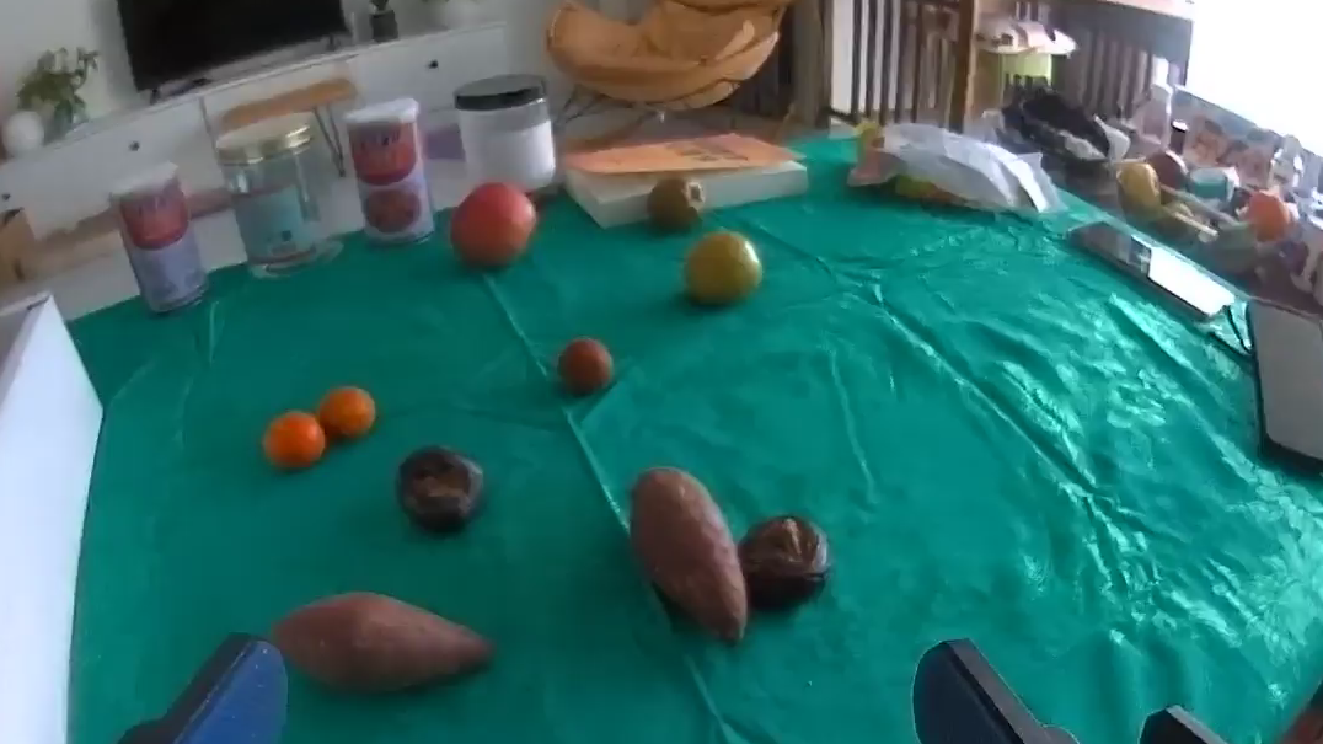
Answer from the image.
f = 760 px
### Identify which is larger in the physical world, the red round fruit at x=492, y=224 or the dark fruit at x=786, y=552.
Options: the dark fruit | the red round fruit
the red round fruit

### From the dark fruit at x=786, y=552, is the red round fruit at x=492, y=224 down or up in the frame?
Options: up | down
up

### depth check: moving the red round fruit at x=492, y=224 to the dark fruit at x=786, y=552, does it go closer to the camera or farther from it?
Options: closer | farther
closer

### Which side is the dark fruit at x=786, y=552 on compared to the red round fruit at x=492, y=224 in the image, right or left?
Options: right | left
right

